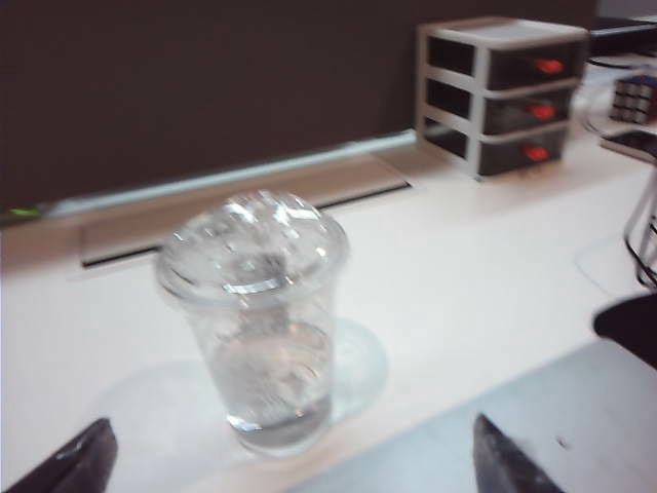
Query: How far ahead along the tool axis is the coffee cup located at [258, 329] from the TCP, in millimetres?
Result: 101 mm
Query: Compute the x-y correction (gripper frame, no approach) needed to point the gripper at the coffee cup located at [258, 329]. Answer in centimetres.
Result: 2.7 cm to the left and 5.4 cm down
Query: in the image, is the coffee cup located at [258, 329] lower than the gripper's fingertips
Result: no
